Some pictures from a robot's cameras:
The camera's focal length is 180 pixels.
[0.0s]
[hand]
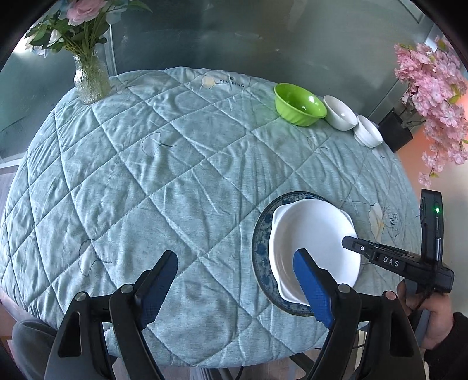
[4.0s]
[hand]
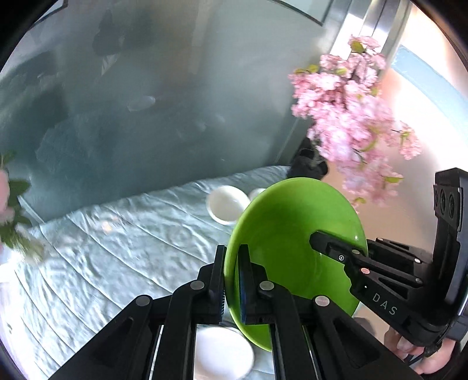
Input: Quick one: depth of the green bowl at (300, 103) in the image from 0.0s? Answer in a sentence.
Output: The camera is separated from the green bowl at (300, 103) in the image from 0.0s by 0.364 metres.
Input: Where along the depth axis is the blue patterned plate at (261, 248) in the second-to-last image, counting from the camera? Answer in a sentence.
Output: The z-distance from the camera to the blue patterned plate at (261, 248) in the second-to-last image is 0.220 metres.
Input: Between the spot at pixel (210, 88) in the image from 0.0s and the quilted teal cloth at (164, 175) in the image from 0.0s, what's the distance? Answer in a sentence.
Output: The estimated distance from the quilted teal cloth at (164, 175) in the image from 0.0s to the spot at pixel (210, 88) in the image from 0.0s is 0.252 metres.
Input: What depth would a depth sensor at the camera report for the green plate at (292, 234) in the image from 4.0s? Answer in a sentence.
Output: Looking through the camera, the green plate at (292, 234) in the image from 4.0s is about 0.150 metres away.
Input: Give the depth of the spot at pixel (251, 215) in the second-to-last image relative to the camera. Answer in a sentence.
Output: The spot at pixel (251, 215) in the second-to-last image lies at roughly 0.249 metres from the camera.
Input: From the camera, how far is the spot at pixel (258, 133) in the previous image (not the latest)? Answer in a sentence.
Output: The spot at pixel (258, 133) in the previous image (not the latest) lies at roughly 0.318 metres from the camera.
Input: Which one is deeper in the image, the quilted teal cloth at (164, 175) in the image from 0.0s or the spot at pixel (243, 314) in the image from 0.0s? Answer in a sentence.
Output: Of the two, the spot at pixel (243, 314) in the image from 0.0s and the quilted teal cloth at (164, 175) in the image from 0.0s, the farther is the quilted teal cloth at (164, 175) in the image from 0.0s.
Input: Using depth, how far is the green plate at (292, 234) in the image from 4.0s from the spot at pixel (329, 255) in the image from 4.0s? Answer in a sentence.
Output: Measured point to point, the green plate at (292, 234) in the image from 4.0s and the spot at pixel (329, 255) in the image from 4.0s are 0.038 metres apart.
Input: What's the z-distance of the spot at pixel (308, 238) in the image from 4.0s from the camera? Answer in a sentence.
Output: The distance between the lens and the spot at pixel (308, 238) in the image from 4.0s is 0.149 metres.
